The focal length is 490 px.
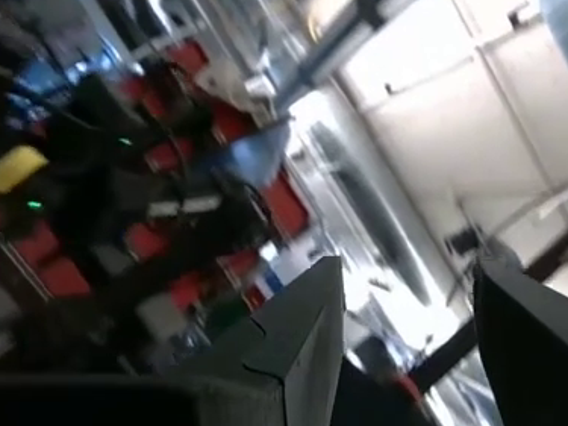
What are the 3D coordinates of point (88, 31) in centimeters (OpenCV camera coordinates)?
(-183.4, -173.7, 494.1)

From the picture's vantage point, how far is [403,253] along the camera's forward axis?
15.253ft

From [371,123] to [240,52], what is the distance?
161.1 cm

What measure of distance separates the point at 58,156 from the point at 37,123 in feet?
0.094

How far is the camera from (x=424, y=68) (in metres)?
3.288

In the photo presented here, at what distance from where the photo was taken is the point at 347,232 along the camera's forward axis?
5.279 meters

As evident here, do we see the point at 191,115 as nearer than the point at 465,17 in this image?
Yes

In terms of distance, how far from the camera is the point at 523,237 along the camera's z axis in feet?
10.784

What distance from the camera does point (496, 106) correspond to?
2.899 meters

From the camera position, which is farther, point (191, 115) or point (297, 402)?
point (191, 115)

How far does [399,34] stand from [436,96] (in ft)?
1.673

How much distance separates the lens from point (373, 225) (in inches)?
191.54

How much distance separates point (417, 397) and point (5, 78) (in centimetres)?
65.9

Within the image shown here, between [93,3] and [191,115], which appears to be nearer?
[191,115]

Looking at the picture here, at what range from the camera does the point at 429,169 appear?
3.960 metres

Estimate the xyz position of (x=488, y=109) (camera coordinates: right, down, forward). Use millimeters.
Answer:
(1311, -662, 2974)

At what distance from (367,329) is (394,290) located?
603 millimetres

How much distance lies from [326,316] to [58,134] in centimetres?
38.2

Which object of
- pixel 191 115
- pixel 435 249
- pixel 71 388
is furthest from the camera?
pixel 435 249

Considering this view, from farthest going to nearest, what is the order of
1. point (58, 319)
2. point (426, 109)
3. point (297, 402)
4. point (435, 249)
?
point (435, 249), point (426, 109), point (58, 319), point (297, 402)

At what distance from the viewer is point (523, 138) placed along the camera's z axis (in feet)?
9.369

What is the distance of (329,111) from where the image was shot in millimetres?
4401

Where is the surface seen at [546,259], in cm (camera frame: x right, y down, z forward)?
(45.5, 8.3, 79.7)
